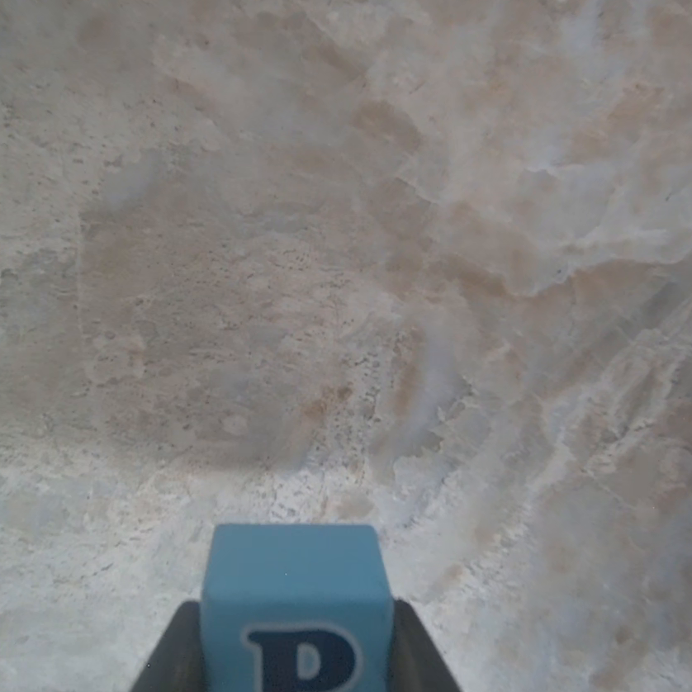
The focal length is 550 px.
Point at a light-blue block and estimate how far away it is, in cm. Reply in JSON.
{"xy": [298, 606], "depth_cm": 8.1}
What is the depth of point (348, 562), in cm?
8.8
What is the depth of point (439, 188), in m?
0.125
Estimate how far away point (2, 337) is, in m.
0.122
